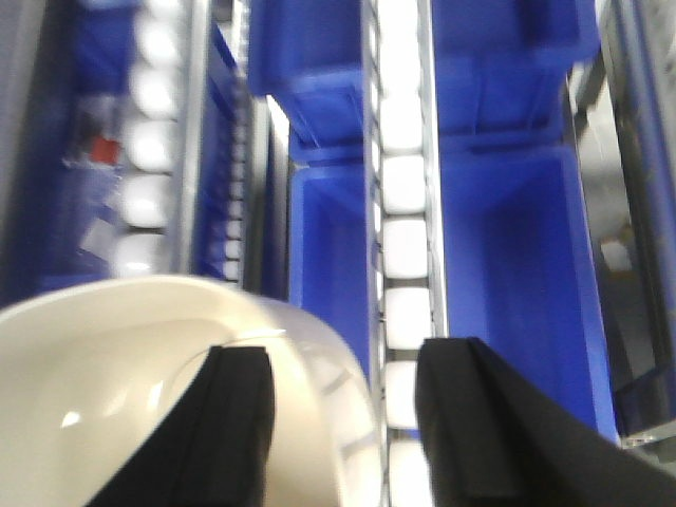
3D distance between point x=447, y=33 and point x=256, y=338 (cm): 61.2
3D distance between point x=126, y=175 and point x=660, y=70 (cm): 29.0
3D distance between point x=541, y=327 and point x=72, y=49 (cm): 63.4
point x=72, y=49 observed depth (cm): 34.2
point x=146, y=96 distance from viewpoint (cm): 31.1
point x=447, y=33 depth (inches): 26.9
